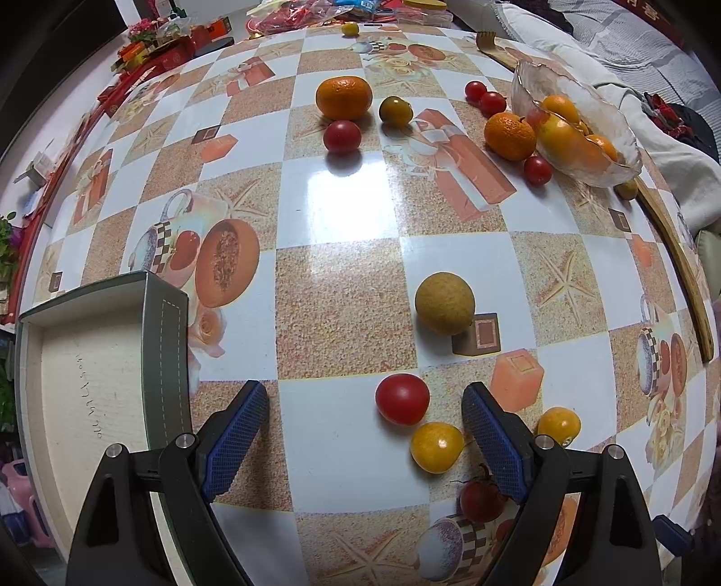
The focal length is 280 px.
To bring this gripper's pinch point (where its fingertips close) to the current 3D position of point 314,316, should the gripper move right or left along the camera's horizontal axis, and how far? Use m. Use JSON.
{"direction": "left", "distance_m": 0.022}

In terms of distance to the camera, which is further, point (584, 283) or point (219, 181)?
point (219, 181)

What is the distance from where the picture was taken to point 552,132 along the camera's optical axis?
0.123 metres

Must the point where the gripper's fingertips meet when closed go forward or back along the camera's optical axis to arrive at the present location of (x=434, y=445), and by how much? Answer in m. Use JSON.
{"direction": "back", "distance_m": 0.035}

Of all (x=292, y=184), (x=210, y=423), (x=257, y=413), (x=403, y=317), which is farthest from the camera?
(x=292, y=184)

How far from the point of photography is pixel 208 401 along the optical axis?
11.7 cm

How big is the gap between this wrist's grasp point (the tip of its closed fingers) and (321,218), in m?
0.086

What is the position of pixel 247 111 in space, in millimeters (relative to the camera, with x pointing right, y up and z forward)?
(-97, 164, 176)

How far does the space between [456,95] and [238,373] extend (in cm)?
25.8

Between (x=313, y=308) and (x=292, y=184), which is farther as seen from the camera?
(x=292, y=184)

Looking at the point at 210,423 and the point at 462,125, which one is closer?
the point at 210,423

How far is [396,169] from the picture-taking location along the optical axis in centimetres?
15.1

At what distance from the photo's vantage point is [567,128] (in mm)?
110

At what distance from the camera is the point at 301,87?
182 millimetres

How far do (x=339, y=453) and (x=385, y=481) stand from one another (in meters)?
0.025

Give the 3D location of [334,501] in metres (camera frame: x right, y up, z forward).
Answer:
(-0.013, -0.088, 0.104)

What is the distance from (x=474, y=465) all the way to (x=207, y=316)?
0.151 m

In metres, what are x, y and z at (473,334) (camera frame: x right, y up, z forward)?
(0.052, -0.013, 0.124)

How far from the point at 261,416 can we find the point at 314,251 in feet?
0.271

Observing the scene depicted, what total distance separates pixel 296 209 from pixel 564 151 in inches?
7.06

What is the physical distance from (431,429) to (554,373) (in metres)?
0.075

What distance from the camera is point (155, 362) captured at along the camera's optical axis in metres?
0.094

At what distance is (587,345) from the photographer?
0.119 metres

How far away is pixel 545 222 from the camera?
140 millimetres

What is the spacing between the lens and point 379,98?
0.567 ft

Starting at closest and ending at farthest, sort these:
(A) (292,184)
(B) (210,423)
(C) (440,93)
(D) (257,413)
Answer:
(B) (210,423) < (D) (257,413) < (A) (292,184) < (C) (440,93)

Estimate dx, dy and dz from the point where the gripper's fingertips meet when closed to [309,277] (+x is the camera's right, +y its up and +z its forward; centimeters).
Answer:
(-2.6, 4.9, 0.3)
